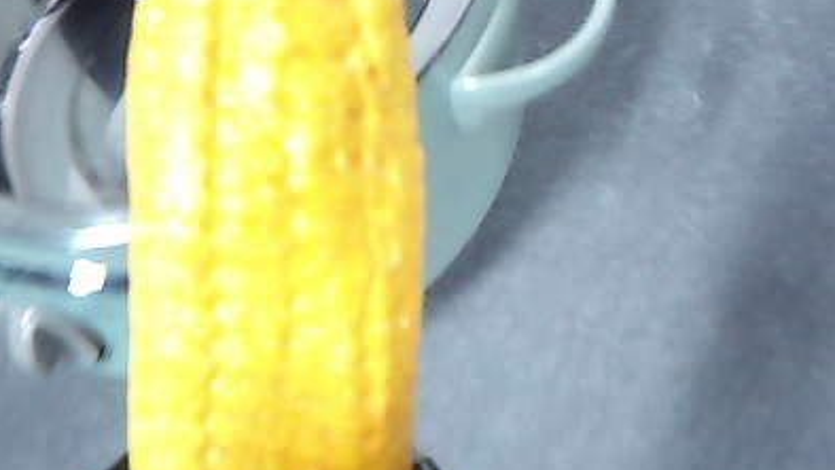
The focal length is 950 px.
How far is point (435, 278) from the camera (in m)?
0.361
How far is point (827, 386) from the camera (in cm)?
33.4
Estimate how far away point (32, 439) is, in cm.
40.0
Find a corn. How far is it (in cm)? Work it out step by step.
Location: (274, 155)
Edge pixels: (130, 306), (421, 311)
Span in pixels = sqrt((421 - 130)**2 + (311 - 306)**2) = 291 px
Physical span ~ 3.3 cm
Depth = focal length * physical span / span in pixels = 950 * 3.3 / 291 = 10.8 cm
